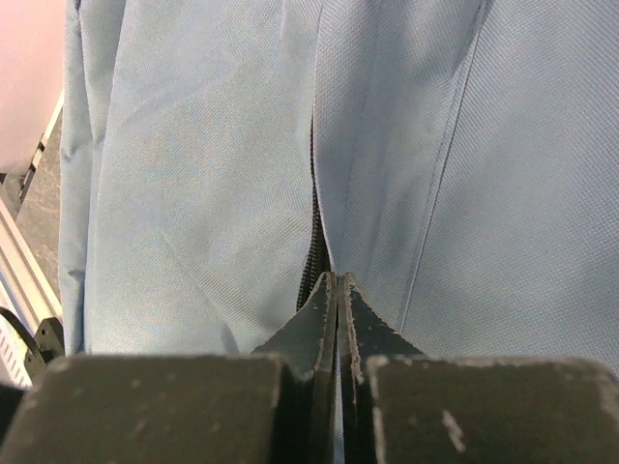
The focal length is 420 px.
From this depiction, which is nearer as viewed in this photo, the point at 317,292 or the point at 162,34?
the point at 317,292

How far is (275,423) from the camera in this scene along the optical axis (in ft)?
0.110

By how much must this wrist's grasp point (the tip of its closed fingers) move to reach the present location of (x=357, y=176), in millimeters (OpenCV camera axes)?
(7, -37, 2)

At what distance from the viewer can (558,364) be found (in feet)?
0.105

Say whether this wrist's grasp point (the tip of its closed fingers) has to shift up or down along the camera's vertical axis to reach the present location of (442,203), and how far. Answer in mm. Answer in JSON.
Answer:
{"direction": "up", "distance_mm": 28}

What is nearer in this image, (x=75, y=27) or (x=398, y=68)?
(x=398, y=68)

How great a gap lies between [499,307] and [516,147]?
0.055 meters

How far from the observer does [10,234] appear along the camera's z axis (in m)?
0.490

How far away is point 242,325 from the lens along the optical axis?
200 millimetres

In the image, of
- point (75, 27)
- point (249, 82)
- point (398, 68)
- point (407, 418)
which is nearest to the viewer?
point (407, 418)

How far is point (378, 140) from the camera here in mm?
151

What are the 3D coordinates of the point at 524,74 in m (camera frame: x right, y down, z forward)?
(0.070, -0.051, 0.130)

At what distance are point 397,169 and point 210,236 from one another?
0.096 meters

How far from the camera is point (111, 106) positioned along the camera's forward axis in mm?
249

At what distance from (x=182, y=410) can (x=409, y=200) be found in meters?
0.132

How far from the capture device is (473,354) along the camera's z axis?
5.75 inches

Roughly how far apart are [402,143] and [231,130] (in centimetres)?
8.2

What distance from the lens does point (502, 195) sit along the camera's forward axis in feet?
0.450

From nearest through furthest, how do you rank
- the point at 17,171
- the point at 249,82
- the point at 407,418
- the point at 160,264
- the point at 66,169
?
the point at 407,418 → the point at 249,82 → the point at 160,264 → the point at 66,169 → the point at 17,171

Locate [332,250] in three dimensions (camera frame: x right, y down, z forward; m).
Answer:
(0.009, 0.007, 0.152)

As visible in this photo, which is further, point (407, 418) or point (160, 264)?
point (160, 264)

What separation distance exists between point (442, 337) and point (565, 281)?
0.048 metres

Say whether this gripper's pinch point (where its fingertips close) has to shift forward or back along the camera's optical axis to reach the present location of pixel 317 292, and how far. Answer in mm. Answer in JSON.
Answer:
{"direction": "back", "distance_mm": 28}

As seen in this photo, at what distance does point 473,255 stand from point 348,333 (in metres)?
0.073

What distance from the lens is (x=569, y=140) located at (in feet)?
0.410

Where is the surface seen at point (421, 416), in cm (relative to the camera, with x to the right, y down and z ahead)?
(0.8, 1.4, 3.1)

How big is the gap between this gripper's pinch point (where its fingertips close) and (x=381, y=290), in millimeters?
24
